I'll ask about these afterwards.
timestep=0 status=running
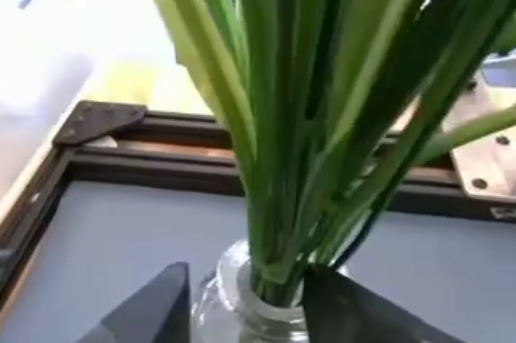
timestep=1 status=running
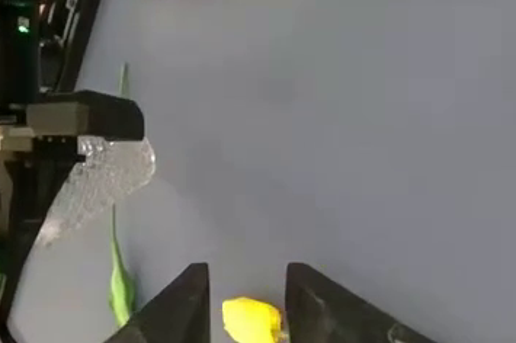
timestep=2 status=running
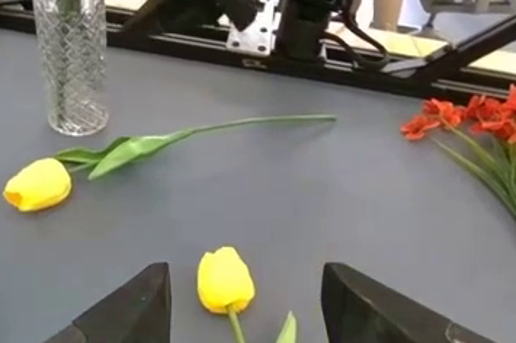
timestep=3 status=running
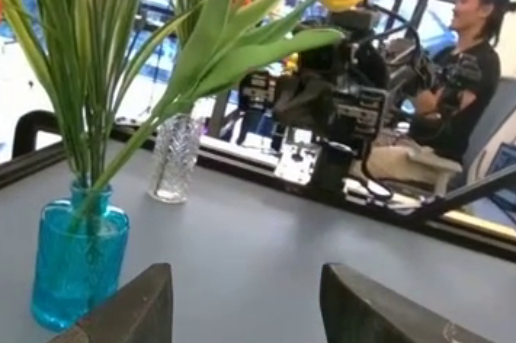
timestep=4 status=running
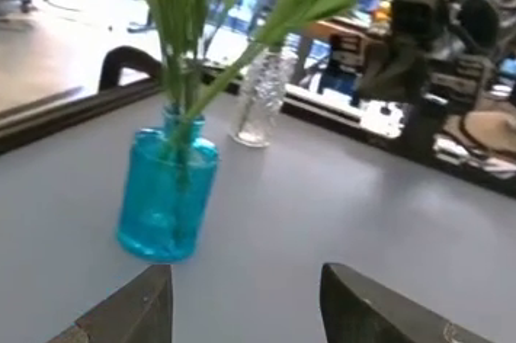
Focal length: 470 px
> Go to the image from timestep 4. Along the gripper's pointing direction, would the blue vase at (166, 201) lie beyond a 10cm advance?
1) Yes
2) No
1
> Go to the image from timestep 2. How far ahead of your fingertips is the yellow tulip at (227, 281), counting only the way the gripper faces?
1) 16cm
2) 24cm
1
